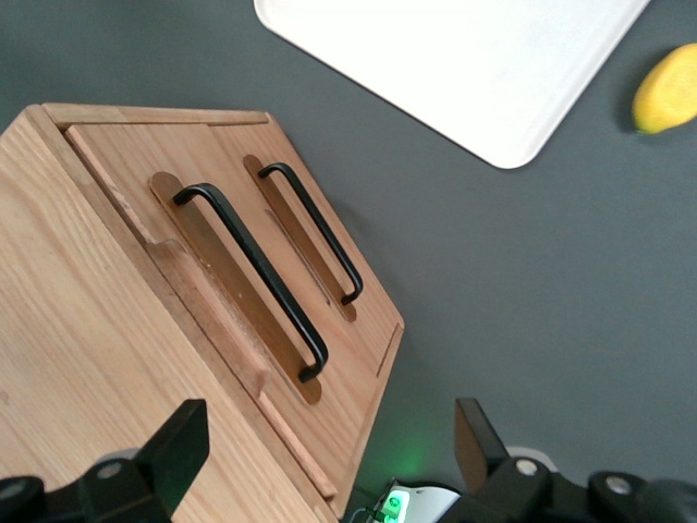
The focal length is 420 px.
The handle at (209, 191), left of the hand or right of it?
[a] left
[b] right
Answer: [a] left
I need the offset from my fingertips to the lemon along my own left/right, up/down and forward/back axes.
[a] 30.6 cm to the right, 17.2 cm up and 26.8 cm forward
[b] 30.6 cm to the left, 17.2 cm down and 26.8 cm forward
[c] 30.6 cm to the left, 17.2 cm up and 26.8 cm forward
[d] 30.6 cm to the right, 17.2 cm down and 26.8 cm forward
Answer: [a] 30.6 cm to the right, 17.2 cm up and 26.8 cm forward
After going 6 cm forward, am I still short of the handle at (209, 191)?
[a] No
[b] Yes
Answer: [b] Yes
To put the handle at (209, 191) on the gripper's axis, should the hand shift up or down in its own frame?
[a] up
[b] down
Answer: [a] up
